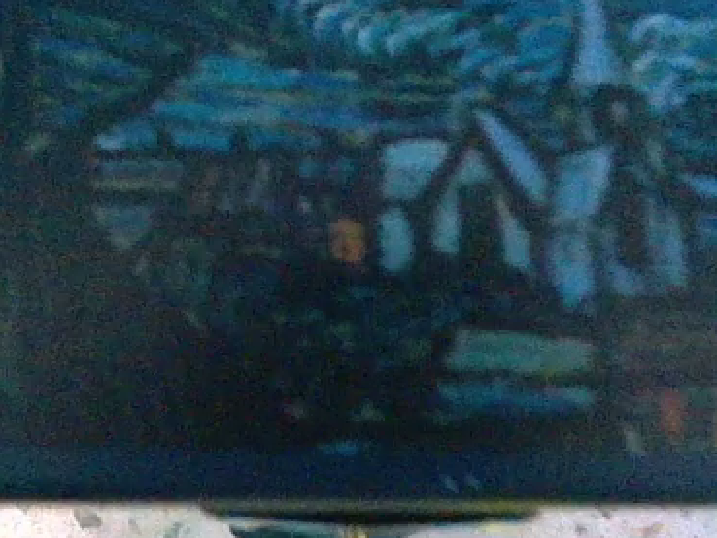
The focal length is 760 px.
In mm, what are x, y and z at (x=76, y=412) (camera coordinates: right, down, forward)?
(-16, 8, 41)

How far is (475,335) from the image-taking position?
0.143 ft

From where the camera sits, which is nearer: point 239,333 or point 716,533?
point 239,333

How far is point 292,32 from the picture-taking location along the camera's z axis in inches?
1.85

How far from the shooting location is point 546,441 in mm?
42

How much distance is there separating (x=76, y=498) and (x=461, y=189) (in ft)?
0.092

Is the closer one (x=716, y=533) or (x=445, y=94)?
(x=445, y=94)

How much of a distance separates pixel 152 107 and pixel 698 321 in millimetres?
34

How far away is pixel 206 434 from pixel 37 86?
0.076ft

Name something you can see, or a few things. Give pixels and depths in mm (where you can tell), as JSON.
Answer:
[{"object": "padlock", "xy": [356, 533]}, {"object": "starry-night tin", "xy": [307, 171], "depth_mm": 45}]

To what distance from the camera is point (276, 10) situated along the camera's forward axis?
4.7 centimetres

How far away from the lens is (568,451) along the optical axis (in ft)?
0.139

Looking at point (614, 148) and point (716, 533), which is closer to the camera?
point (614, 148)

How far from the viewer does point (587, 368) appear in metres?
0.044

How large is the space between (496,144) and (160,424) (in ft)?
0.083

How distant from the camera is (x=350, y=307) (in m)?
0.043

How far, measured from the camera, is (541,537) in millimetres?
113

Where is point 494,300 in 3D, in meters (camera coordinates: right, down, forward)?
(0.008, 0.002, 0.044)
